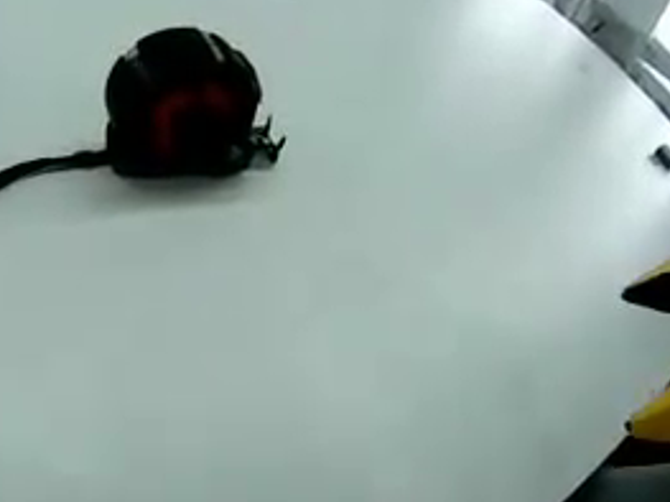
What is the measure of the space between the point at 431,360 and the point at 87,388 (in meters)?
0.195

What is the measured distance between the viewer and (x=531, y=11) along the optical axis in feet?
4.667

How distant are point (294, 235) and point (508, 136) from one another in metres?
0.383

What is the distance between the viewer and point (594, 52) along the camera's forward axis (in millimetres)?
1527

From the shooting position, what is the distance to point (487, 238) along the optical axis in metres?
0.432

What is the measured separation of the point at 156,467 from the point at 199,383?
47 millimetres

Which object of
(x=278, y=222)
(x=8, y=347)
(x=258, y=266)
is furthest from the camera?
(x=278, y=222)

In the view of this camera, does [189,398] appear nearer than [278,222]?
Yes

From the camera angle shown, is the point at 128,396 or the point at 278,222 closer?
the point at 128,396

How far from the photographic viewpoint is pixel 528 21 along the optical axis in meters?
1.257

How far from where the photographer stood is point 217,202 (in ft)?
1.043

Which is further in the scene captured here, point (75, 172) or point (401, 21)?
point (401, 21)

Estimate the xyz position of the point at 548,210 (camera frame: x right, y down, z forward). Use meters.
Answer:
(0.225, -0.041, 0.529)

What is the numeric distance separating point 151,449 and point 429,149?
366 millimetres

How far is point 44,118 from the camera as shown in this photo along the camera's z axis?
0.302 meters

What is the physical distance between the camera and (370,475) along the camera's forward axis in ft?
0.819

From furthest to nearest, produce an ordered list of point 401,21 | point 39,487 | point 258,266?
point 401,21 → point 258,266 → point 39,487

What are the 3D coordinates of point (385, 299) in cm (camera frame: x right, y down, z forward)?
(3.2, 2.9, 33.0)

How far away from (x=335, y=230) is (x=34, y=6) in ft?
1.064

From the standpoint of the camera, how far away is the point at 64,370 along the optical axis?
0.688ft

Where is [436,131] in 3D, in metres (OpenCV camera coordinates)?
(0.104, -0.114, 0.517)

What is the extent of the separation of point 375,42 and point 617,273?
37.7cm

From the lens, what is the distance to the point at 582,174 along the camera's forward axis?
0.660 m
